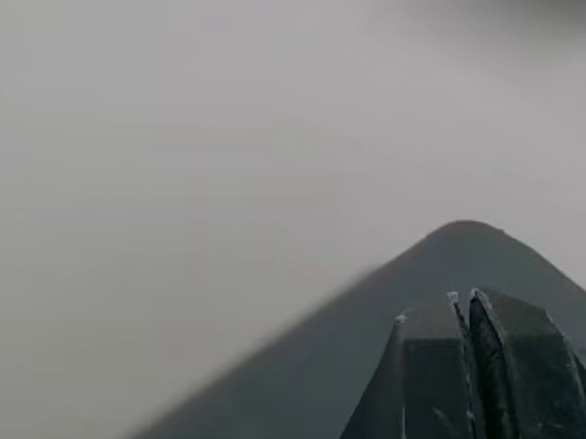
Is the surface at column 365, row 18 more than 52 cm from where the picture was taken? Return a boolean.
false
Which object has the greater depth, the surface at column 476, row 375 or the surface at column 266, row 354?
the surface at column 266, row 354
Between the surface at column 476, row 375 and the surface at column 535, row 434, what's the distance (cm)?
approx. 1.2 cm
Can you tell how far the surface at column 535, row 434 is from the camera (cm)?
approx. 6.3 cm
